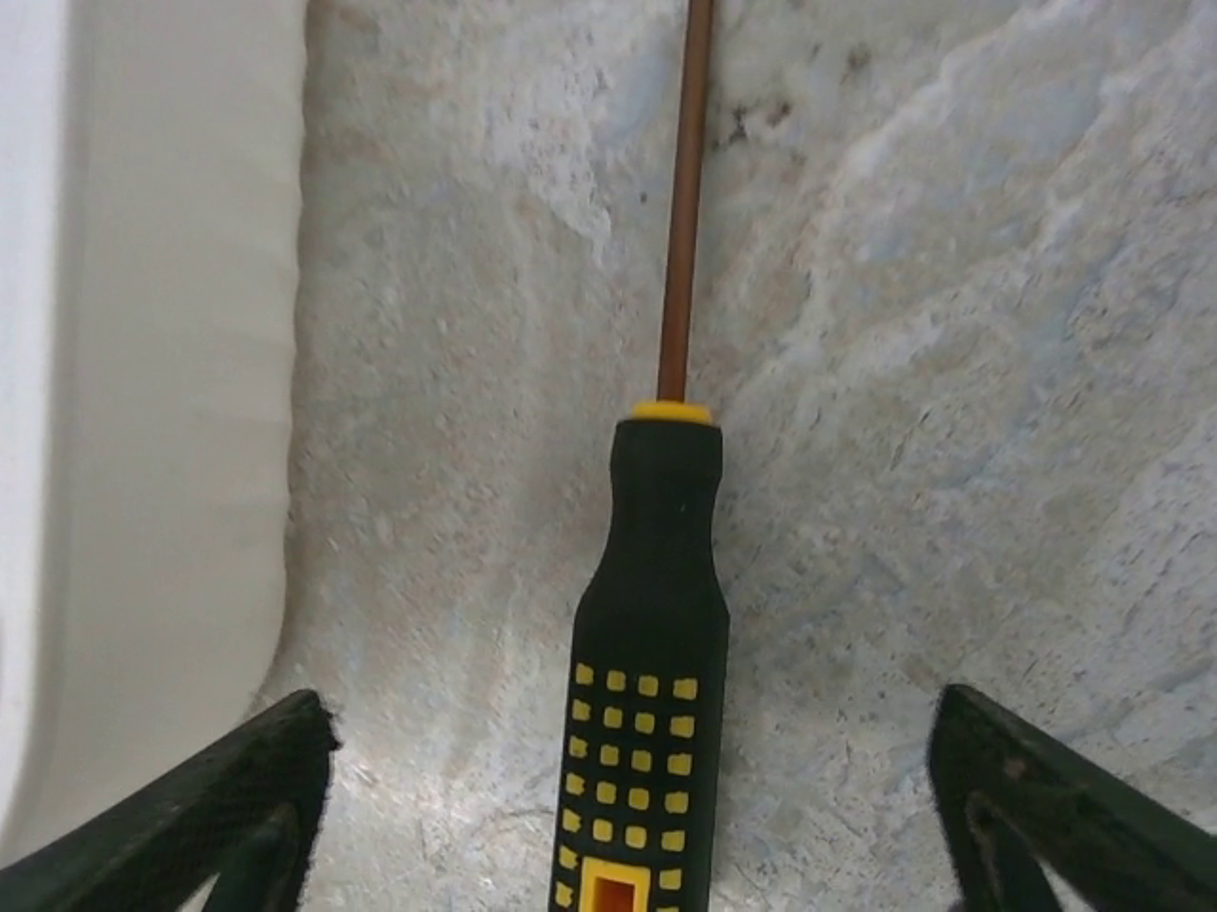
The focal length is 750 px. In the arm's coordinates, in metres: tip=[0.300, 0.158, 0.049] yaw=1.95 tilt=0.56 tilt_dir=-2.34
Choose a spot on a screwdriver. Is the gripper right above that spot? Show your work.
Screwdriver: pixel (647, 629)
Going straight down, the gripper lands at: (658, 695)
Error right in the image ≈ -0.003 m
Error up in the image ≈ 0.010 m
Image right, in the arm's axes = (cos(yaw), sin(yaw)) = (cos(1.95), sin(1.95)) = (-0.370, 0.929)
Image up, in the arm's axes = (-sin(yaw), cos(yaw)) = (-0.929, -0.370)
Move = error right × image right + error up × image up = -0.003 × (-0.370, 0.929) + 0.010 × (-0.929, -0.370) = (-0.008, -0.006) m
Target = tip + move = (0.300, 0.158) + (-0.008, -0.006) = (0.292, 0.152) m
Distance to move = √((-0.008)² + (-0.006)²) = 0.010 m
Lined up (within 0.02 m)? 0.010 < 0.02, so yes
